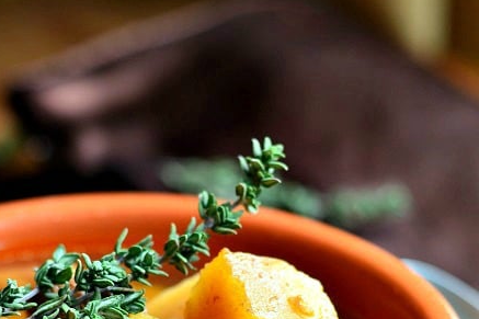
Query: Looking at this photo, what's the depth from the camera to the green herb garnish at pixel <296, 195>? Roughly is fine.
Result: 50cm
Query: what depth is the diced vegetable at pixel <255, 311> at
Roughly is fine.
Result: 31cm
